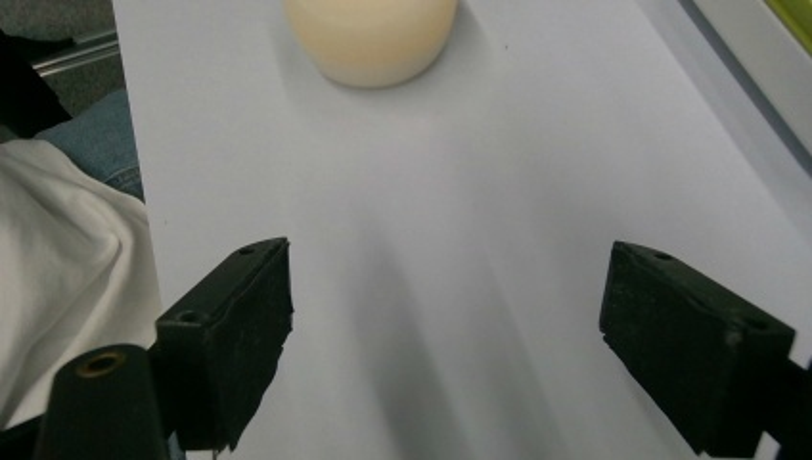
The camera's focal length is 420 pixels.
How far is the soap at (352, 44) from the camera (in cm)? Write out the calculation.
Actual size: about 5.4 cm
Endpoints: (301, 44), (445, 44)
Apparent size = 445 - 301 = 144 px
Distance = focal length * actual size / apparent size = 420 * 5.4 / 144 = 15.8 cm
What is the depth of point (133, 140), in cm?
29.5
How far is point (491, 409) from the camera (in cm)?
13.2
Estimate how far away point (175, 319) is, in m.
0.064
